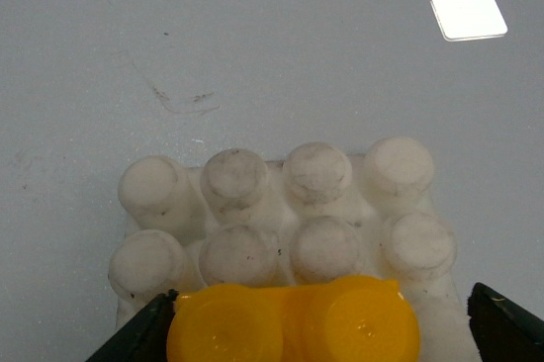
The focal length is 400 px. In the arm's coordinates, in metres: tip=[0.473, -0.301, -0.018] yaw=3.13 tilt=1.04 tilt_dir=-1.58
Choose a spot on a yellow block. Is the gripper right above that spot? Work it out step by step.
Yellow block: at (295, 341)
Going straight down, the gripper lands at: (309, 287)
Gap right in the picture ≈ -0.005 m
Gap up in the picture ≈ -0.014 m
Picture right, in the arm's axes = (cos(yaw), sin(yaw)) = (cos(3.13), sin(3.13)) = (-1.000, 0.012)
Picture up, in the arm's axes = (-sin(yaw), cos(yaw)) = (-0.012, -1.000)
Move = gap right × picture right + gap up × picture up = -0.005 × (-1.000, 0.012) + (-0.014) × (-0.012, -1.000) = (0.005, 0.014) m
Goal = tip + move = (0.473, -0.301) + (0.005, 0.014) = (0.478, -0.287) m
Length of the move = √(0.005² + 0.014²) = 0.015 m
Lined up (within 0.02 m)? 0.015 < 0.02, so yes
